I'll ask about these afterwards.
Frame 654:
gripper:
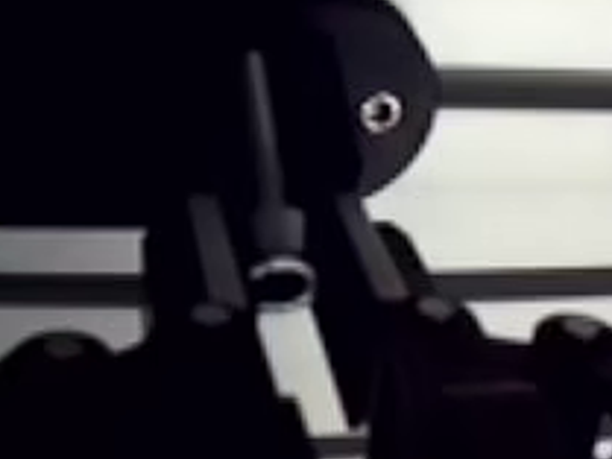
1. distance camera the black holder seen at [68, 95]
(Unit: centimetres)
19.5 cm
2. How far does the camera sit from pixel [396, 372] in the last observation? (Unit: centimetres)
13.6 cm
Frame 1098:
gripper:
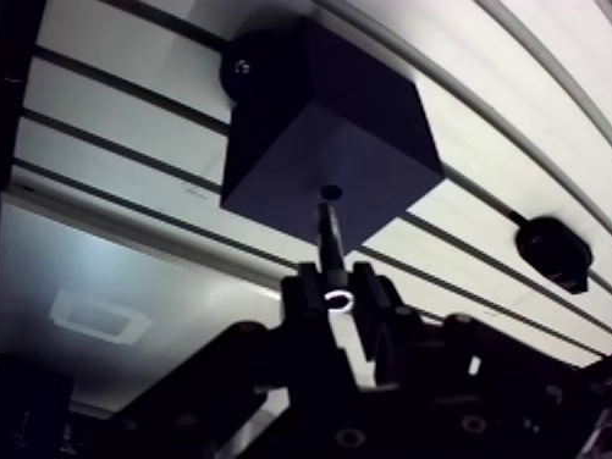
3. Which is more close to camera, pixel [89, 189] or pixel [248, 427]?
pixel [89, 189]
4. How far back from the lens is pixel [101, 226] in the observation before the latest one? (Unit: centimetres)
20.6 cm
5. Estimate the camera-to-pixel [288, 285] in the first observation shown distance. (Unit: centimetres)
17.3 cm
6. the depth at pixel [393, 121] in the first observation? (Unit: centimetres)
21.2 cm
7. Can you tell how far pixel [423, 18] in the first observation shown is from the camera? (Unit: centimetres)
21.3 cm
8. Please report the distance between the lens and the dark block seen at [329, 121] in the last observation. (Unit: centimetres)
17.7 cm
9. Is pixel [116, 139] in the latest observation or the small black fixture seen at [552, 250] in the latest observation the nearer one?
pixel [116, 139] in the latest observation
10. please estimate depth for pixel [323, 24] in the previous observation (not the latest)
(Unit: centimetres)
20.0 cm
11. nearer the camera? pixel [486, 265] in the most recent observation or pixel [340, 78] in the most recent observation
pixel [340, 78] in the most recent observation
